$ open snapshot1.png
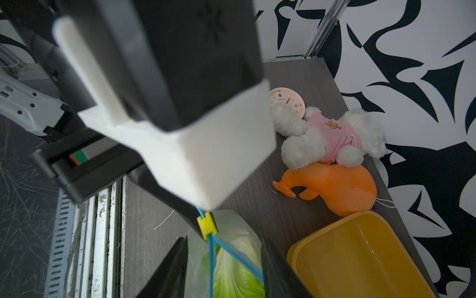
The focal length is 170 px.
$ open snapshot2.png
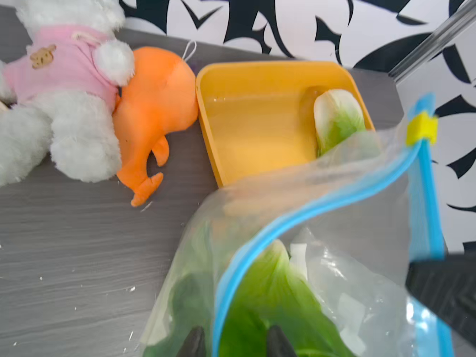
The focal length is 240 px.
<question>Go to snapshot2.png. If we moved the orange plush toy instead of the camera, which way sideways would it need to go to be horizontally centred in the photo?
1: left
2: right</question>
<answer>2</answer>
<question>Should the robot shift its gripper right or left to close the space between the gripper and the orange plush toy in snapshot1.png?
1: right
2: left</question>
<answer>1</answer>
